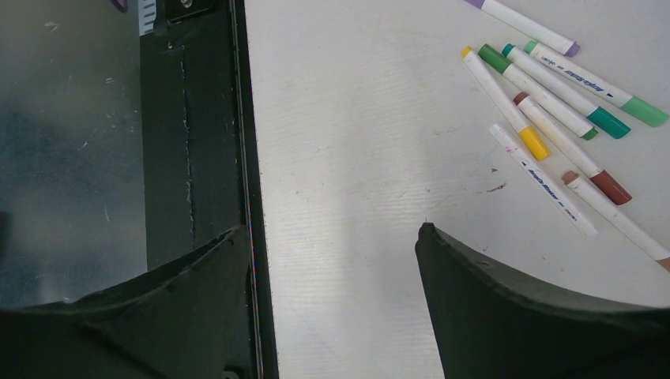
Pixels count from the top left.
To centre the green marker seen at column 634, row 106, which direction would be counterproductive to pan, right or left? Format: JSON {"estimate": "left"}
If you walked around to the far side and faced the camera, would the green marker seen at column 634, row 106 be on your left or right relative to the yellow marker seen at column 522, row 125? Format: JSON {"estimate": "left"}
